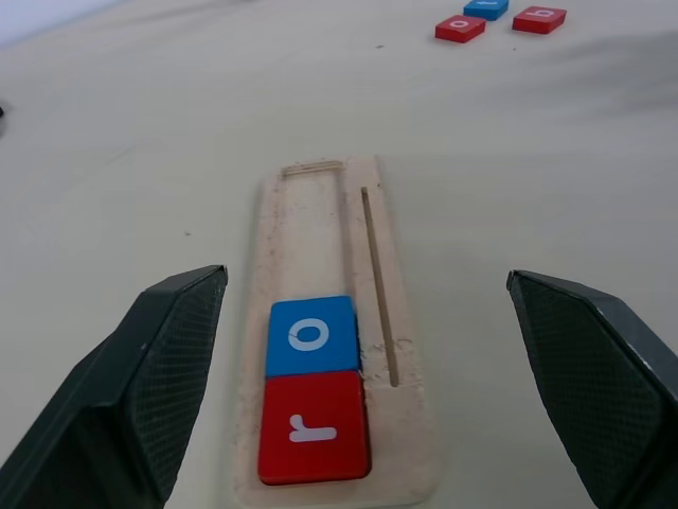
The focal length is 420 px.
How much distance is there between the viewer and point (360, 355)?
152mm

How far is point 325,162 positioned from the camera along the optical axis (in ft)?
0.81

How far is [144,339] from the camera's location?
6.5 cm

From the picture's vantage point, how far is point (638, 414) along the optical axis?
6.1cm

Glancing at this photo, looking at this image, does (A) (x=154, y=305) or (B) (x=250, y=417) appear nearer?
(A) (x=154, y=305)

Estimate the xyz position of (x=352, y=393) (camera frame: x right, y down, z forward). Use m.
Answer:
(0.004, 0.044, 0.135)

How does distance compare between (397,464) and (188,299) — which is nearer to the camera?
(188,299)

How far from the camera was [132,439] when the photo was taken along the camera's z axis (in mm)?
60

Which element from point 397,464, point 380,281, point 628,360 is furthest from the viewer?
point 380,281

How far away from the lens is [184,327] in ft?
0.25

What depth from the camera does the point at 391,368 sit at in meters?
0.15

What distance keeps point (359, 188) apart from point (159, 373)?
17.8 cm

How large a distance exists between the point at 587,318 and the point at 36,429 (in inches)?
3.42

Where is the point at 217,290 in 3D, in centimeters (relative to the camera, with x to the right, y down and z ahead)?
(-2.8, 0.8, 9.7)

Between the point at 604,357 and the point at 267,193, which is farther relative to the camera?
the point at 267,193

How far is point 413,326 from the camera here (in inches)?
6.63

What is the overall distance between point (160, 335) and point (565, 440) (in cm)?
7.6

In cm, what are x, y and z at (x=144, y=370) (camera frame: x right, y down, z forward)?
(-2.9, 1.7, 6.2)

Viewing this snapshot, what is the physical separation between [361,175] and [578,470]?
0.19 m

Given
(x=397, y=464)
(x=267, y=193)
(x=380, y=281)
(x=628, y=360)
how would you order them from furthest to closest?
1. (x=267, y=193)
2. (x=380, y=281)
3. (x=397, y=464)
4. (x=628, y=360)

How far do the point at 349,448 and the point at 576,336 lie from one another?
0.251ft

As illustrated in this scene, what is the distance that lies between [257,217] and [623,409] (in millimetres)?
193

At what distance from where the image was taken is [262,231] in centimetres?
21.8
